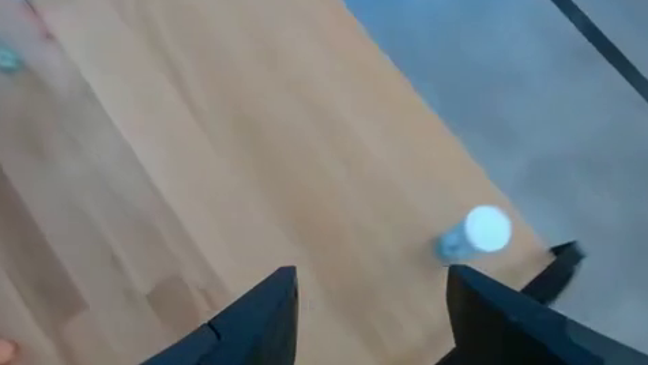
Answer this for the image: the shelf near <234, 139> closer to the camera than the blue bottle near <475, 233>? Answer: No.
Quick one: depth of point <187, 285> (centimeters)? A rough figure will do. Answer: About 42 cm.
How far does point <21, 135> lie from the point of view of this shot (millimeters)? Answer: About 449 mm.
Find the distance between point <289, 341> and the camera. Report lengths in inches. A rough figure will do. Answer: About 4 in.
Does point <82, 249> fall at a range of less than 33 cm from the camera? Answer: No.
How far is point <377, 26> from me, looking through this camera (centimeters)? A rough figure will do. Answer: About 153 cm.
